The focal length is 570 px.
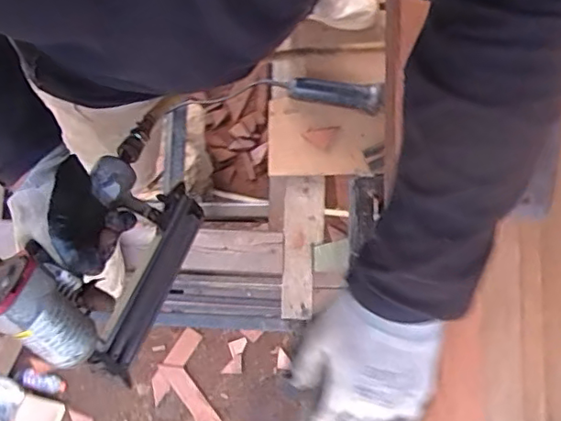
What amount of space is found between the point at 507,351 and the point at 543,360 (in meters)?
0.033

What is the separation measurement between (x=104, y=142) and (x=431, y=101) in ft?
1.430

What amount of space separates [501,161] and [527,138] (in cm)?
1.9

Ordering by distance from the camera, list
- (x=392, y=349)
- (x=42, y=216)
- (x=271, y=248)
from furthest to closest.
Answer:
1. (x=271, y=248)
2. (x=42, y=216)
3. (x=392, y=349)

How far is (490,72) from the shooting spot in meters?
0.355

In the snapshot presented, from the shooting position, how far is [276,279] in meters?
1.910

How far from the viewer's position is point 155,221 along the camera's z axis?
571 millimetres

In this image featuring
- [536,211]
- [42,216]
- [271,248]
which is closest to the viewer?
[42,216]

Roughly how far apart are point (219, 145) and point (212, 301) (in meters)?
0.554

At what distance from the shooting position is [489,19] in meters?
0.348

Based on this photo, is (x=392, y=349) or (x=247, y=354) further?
(x=247, y=354)

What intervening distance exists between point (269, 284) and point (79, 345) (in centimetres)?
145.0

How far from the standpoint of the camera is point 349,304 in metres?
0.405

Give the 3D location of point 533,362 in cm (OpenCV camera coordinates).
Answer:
(19.9, 12.1, 48.7)

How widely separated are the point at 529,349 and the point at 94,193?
39.0cm

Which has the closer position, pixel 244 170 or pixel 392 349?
pixel 392 349

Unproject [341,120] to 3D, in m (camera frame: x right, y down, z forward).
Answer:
(0.136, -0.207, 1.331)

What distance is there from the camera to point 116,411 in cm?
184.2

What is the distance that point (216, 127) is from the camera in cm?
201.6

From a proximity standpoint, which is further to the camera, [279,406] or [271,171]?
[279,406]

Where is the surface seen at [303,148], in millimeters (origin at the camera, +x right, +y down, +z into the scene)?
(50, -143, 1320)

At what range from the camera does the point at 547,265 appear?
500 mm

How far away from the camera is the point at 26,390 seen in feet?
5.846
